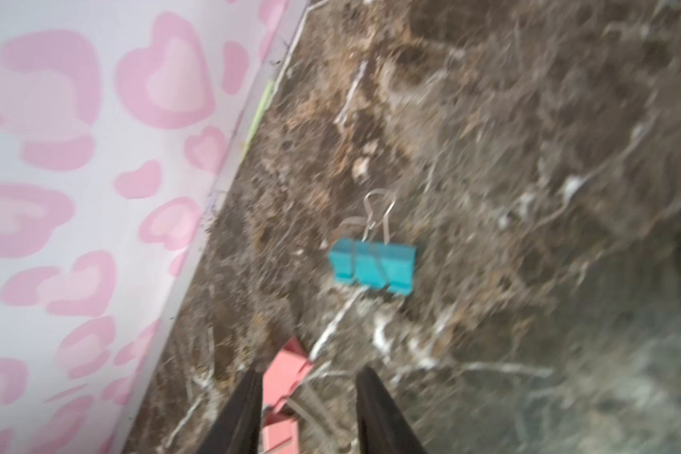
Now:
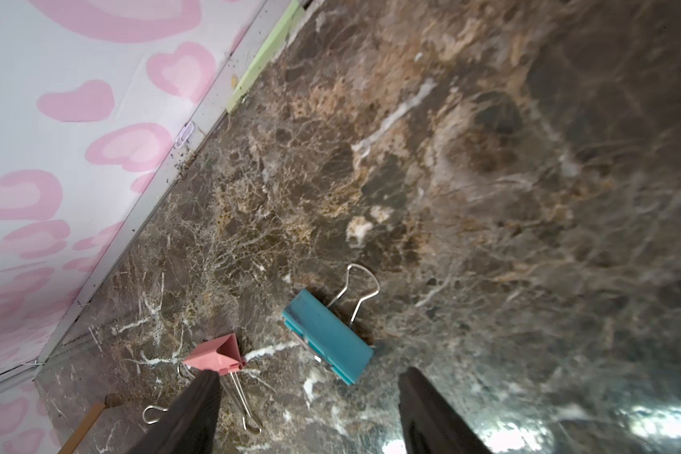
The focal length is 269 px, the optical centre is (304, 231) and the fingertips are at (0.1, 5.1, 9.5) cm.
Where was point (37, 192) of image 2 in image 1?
[98, 278]
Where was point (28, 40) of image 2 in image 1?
[116, 132]
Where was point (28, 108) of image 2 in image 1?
[107, 187]
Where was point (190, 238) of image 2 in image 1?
[231, 272]
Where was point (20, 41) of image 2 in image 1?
[112, 133]
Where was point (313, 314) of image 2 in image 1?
[355, 251]
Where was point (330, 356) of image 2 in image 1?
[385, 275]
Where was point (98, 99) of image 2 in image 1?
[152, 176]
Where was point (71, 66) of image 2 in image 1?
[137, 149]
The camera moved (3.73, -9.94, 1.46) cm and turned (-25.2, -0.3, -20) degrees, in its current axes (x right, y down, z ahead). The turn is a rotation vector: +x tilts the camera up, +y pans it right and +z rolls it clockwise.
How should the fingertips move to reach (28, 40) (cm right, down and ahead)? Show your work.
Match in image 1: (116, 132)
Lens distortion: small
With the camera's turn undone = (116, 132) rotated by (25.2, 0.3, 20) degrees = (129, -136)
Parallax in y = -136 - 40 = -176 px
Pixels from centre = -136 - 231 = -367 px
Depth = (focal length · move down - pixels from centre · move ahead) / parallax = (269 · (-9.94) - (-367) · 1.46) / (-176) = (-2673.86 - (-535.82)) / (-176) = -2138.04 / (-176) = 12.1 cm
Right of the camera ≈ -12.5 cm
Down from the camera ≈ -8.1 cm
Offset = (right, down, depth) - fingertips = (-12.5, -8.1, 12.1) - (0.1, 5.1, 9.5) = (-12.6, -13.2, 2.6) cm
Would the fingertips close on that exact spot? no
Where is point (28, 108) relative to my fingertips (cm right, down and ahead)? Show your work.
Match in image 1: (107, 187)
Lens distortion: small
With the camera's turn undone = (107, 187) rotated by (25.2, 0.3, 20) degrees = (114, -42)
Parallax in y = -42 - 108 = -150 px
Pixels from centre = -42 - 231 = -273 px
Depth = (focal length · move down - pixels from centre · move ahead) / parallax = (269 · (-9.94) - (-273) · 1.46) / (-150) = (-2673.86 - (-398.58)) / (-150) = -2275.28 / (-150) = 15.2 cm
Right of the camera ≈ -15.6 cm
Down from the camera ≈ -6.5 cm
Offset = (right, down, depth) - fingertips = (-15.6, -6.5, 15.2) - (0.1, 5.1, 9.5) = (-15.7, -11.6, 5.7) cm
Would the fingertips close on that exact spot? no
